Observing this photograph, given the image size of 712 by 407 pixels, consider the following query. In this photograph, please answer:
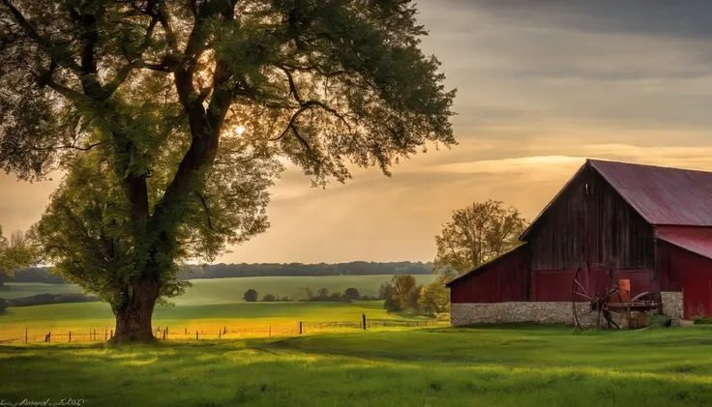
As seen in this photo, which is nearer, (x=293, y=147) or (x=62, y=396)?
(x=62, y=396)

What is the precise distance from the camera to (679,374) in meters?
25.0

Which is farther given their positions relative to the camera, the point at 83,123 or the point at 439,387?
the point at 83,123

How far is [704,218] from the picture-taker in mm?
59531

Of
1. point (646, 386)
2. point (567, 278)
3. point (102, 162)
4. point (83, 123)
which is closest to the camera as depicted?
point (646, 386)

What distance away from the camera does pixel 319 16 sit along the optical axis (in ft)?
132

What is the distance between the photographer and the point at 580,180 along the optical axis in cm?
5938

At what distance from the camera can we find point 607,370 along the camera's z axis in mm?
26094

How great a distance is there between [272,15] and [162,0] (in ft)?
20.4

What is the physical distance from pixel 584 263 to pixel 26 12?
126 feet

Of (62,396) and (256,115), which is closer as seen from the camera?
(62,396)

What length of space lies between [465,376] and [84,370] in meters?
13.1

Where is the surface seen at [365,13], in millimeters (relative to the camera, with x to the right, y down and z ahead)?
(480, -9944, 44688)

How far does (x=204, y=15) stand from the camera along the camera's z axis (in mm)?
41594

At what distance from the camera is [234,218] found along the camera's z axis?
49.2 m

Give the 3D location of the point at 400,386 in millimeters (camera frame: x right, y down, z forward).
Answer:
(1221, 4964, 23250)

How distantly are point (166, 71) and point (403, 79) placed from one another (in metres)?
11.9

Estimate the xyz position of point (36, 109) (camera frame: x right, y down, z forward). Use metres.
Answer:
(-15.40, -4.52, 41.25)

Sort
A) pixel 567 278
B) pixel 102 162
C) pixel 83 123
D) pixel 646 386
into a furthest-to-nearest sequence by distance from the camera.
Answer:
pixel 567 278
pixel 102 162
pixel 83 123
pixel 646 386

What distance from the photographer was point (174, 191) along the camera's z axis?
43.0 m

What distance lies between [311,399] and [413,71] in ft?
78.6

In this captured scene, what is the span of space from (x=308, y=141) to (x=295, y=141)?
35.2 inches

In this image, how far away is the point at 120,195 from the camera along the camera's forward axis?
43781 millimetres
